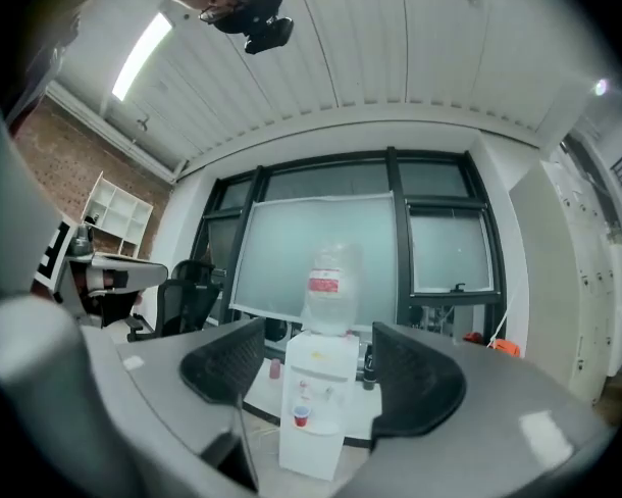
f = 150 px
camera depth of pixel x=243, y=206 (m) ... 1.8
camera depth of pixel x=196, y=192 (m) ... 1.9
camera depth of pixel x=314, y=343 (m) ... 0.6
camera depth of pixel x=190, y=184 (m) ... 2.1
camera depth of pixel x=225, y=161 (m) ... 1.9
